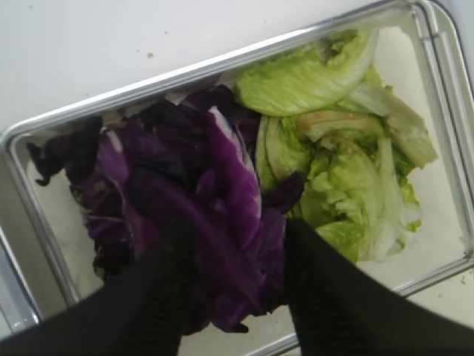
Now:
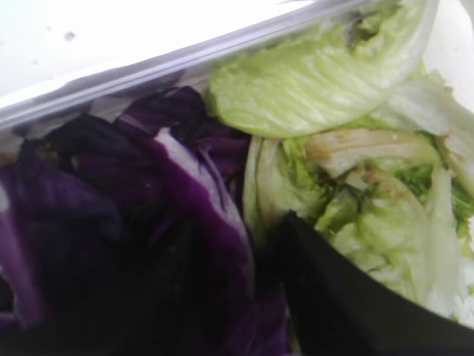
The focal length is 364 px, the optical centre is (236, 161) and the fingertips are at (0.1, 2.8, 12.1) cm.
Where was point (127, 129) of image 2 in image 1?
[186, 110]
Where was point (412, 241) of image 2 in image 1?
[364, 183]
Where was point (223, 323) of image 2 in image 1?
[242, 232]
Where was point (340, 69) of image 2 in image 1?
[317, 74]
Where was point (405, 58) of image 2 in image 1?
[357, 67]
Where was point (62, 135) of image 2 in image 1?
[148, 113]
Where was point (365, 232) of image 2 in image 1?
[333, 177]
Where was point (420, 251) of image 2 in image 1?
[370, 189]
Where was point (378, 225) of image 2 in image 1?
[342, 172]
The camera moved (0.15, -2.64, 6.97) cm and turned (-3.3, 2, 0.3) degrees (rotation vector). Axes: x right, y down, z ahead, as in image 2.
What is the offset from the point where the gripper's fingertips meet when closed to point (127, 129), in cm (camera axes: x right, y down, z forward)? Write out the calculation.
Match in image 1: (186, 110)
Lens distortion: small
With the camera's turn undone = (186, 110) rotated by (3.3, -2, -0.3) degrees = (172, 88)
Parallax in x = 172 − 127 = 45 px
Pixels from centre = 172 − 236 = -64 px
Depth = (focal length × move right − pixels from centre × move ahead) ÷ parallax = (364 × 0.15 − (-64) × 6.97) ÷ 45 = (54.6 − (-446.08)) ÷ 45 = 500.68 ÷ 45 = 11.1 cm
Right of the camera = (x − centre x) × depth ÷ focal length = (127 − 236) × 11.1 ÷ 364 = -3.3 cm
Down from the camera = (y − centre y) × depth ÷ focal length = (129 − 161) × 11.1 ÷ 364 = -1.0 cm
Offset = (right, down, depth) − fingertips = (-3.3, -1.0, 11.1) − (0.1, 2.8, 12.1) = (-3.4, -3.8, -1.0) cm
If I closed now, would that point be between the fingertips? no
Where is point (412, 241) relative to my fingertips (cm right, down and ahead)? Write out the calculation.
Match in image 1: (364, 183)
Lens distortion: small
With the camera's turn undone = (364, 183) rotated by (3.3, -2, -0.3) degrees = (350, 161)
Parallax in y = 161 − 241 = -80 px
Pixels from centre = 161 − 161 = 0 px
Depth = (focal length × move down − pixels from centre × move ahead) ÷ parallax = (364 × (-2.64) − 0 × 6.97) ÷ (-80) = (-960.96 − 0) ÷ (-80) = -960.96 ÷ (-80) = 12.0 cm
Right of the camera = (x − centre x) × depth ÷ focal length = (412 − 236) × 12.0 ÷ 364 = 5.8 cm
Down from the camera = (y − centre y) × depth ÷ focal length = (241 − 161) × 12.0 ÷ 364 = 2.6 cm
Offset = (right, down, depth) − fingertips = (5.8, 2.6, 12.0) − (0.1, 2.8, 12.1) = (5.7, -0.2, -0.1) cm
If I closed now, would that point be between the fingertips? no
